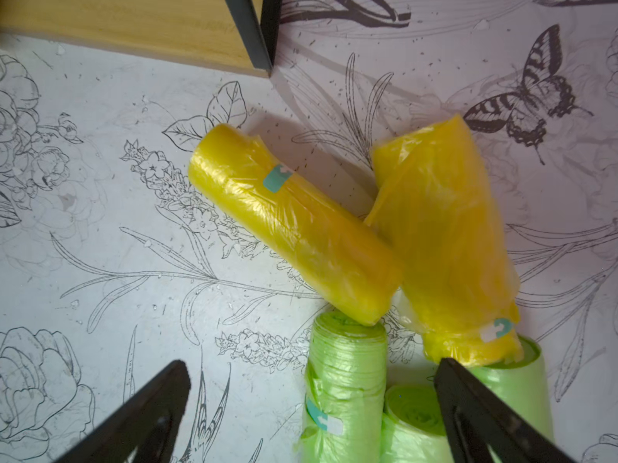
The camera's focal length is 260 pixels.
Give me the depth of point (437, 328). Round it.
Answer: 15 cm.
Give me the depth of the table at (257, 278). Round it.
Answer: 20 cm.
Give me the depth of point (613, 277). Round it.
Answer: 19 cm.
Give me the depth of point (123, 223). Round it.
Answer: 20 cm.
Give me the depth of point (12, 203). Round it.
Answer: 20 cm.
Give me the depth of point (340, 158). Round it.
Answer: 19 cm.
